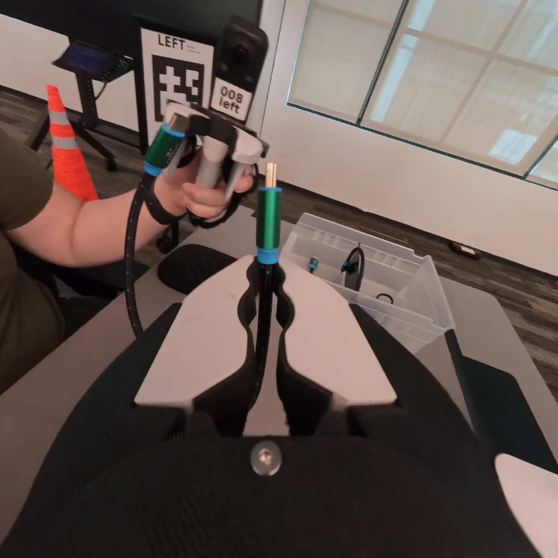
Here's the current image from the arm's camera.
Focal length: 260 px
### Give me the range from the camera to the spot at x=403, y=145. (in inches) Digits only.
95.6

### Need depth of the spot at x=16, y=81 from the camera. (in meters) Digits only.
2.872

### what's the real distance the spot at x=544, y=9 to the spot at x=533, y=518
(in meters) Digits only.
3.051

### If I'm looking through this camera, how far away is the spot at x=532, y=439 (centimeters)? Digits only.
41.1

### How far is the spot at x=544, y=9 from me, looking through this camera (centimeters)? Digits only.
185.4

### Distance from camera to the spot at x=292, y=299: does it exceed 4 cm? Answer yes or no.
yes

